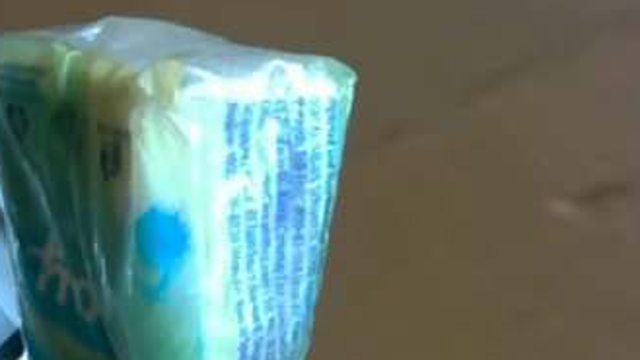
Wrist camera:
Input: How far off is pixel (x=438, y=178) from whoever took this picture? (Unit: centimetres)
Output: ~20.3 cm.
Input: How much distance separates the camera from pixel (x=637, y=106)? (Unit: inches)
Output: ~7.3 in.
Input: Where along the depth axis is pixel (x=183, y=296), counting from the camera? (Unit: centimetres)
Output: ~7.0 cm.
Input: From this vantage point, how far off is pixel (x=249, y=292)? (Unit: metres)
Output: ~0.078 m.
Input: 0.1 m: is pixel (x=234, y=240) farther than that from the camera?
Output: Nope.
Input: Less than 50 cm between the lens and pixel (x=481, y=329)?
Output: Yep.
